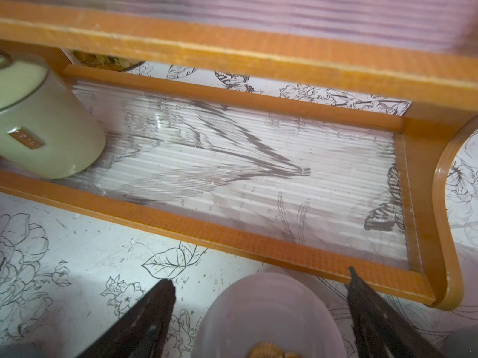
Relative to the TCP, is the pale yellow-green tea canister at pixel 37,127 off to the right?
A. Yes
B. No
B.
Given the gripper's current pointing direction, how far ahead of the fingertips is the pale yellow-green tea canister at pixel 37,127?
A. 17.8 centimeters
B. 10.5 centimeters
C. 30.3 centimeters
B.
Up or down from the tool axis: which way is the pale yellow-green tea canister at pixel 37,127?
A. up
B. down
A.
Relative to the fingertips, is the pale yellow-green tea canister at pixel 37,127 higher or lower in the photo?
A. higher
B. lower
A.
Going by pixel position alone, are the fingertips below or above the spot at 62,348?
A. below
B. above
B.
